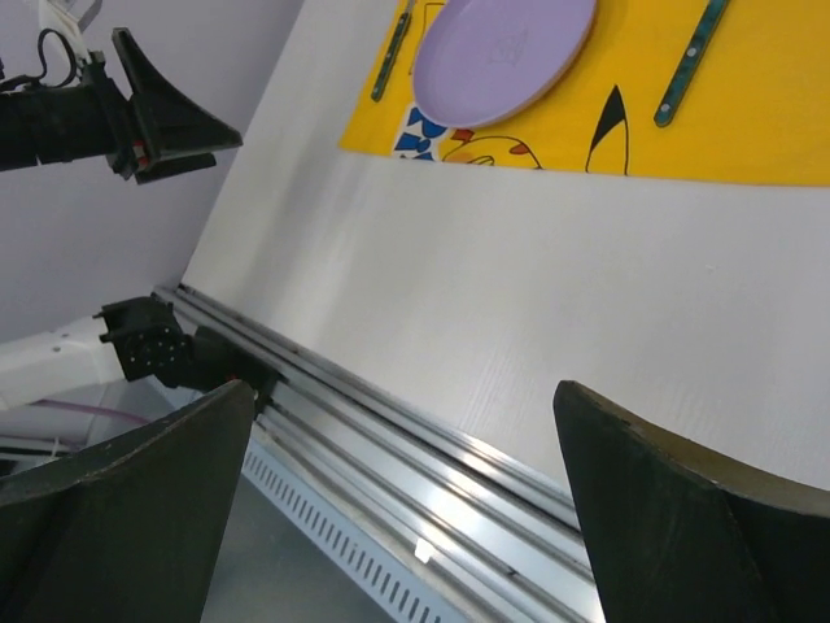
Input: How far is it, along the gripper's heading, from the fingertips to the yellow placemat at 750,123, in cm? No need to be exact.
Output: about 24 cm
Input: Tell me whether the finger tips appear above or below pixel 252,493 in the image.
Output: above
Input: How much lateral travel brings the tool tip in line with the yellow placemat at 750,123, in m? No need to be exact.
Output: 0.24 m right
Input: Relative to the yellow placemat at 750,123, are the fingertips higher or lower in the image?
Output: lower
